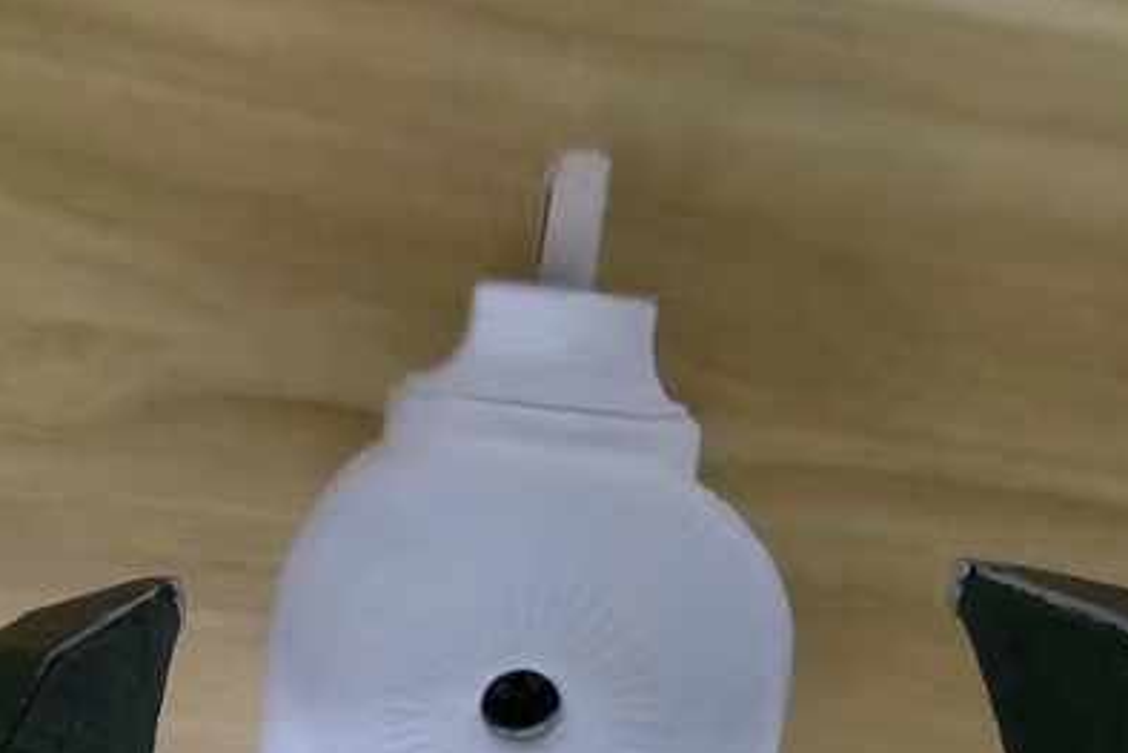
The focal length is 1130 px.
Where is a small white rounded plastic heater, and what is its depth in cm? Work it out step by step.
Location: (531, 705)
Edges: (303, 532), (779, 580)
Span in pixels = √((779 − 303)² + (580 − 532)²) = 478 px
Physical span ≈ 4.7 cm
Depth = focal length × physical span ÷ span in pixels = 1130 × 4.7 ÷ 478 = 11.1 cm
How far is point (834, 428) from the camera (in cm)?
16.2
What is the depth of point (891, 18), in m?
0.156
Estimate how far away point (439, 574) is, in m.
0.108
